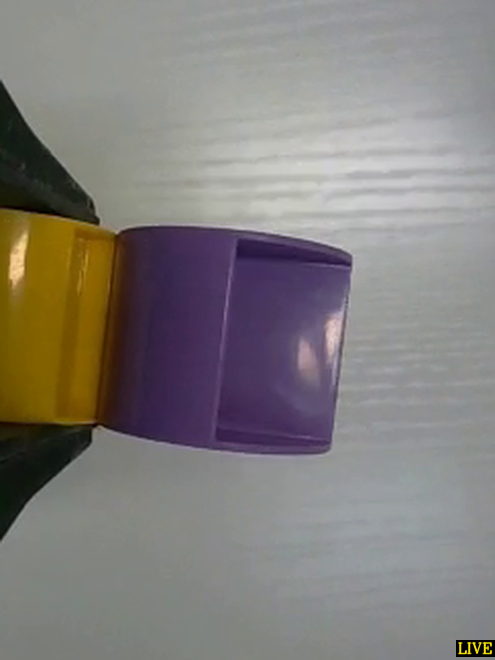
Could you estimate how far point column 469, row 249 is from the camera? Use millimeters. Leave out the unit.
203

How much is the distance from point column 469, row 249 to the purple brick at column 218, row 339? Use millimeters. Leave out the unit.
109

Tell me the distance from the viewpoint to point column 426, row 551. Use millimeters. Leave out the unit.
208

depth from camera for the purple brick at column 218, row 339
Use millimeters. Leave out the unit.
113

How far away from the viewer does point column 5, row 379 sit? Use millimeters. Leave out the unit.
113

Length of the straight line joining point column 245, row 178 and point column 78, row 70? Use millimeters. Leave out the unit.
48

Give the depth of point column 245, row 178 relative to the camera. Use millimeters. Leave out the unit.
197

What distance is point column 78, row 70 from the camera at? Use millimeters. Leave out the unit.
192

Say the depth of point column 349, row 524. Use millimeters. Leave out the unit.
206

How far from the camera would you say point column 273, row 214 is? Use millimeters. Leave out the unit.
199

